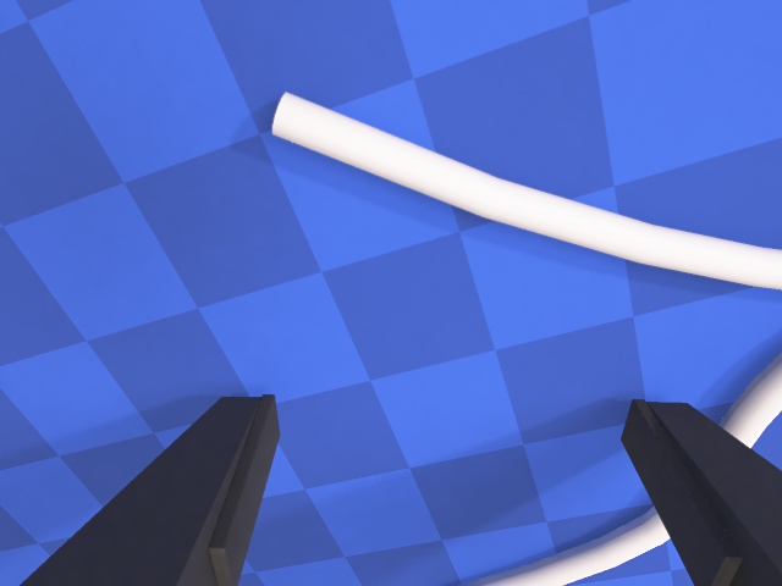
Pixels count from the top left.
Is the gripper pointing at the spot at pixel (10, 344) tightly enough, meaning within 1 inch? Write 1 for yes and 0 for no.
0
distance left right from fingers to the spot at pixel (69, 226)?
left 2.5 inches
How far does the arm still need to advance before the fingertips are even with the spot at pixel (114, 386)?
0.2 inches
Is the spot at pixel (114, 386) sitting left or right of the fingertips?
left
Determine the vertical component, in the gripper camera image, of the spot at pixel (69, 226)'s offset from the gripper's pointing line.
up 1.4 inches
